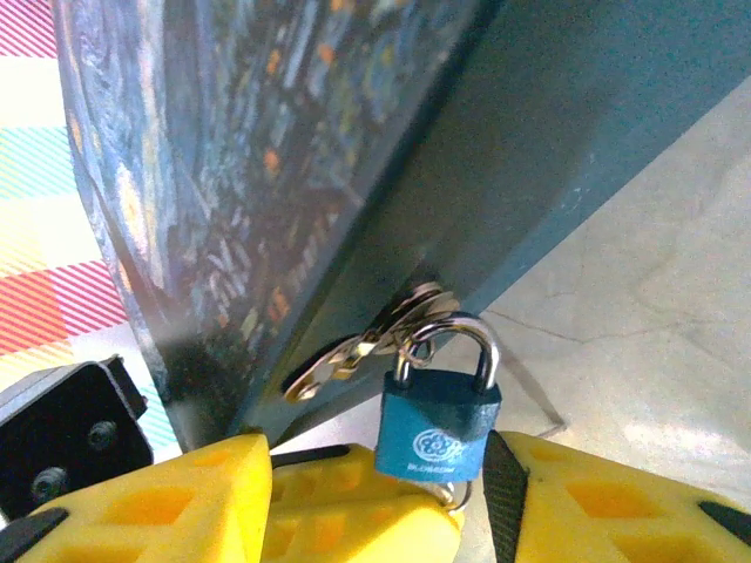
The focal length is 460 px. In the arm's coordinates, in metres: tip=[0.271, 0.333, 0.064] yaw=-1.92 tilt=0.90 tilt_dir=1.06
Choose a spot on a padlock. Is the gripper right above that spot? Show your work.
Padlock: at (439, 413)
Spot straight below the gripper: (530, 371)
Error right in the picture ≈ 0.009 m (as if seen from straight overhead; perspective puts the point's pixel left of the landing spot)
Error up in the picture ≈ 0.012 m (as if seen from straight overhead; perspective puts the point's pixel below the landing spot)
Picture right, in the arm's axes = (cos(yaw), sin(yaw)) = (cos(-1.92), sin(-1.92)) = (-0.342, -0.940)
Picture up, in the arm's axes = (-sin(yaw), cos(yaw)) = (0.940, -0.342)
Move = error right · picture right + error up · picture up = 0.009 · (-0.342, -0.940) + 0.012 · (0.940, -0.342) = (0.008, -0.013) m
New position = tip + move = (0.271, 0.333) + (0.008, -0.013) = (0.279, 0.320) m
Distance to move = √(0.008² + (-0.013)²) = 0.015 m
Lined up (within 0.02 m)? 0.015 < 0.02, so yes
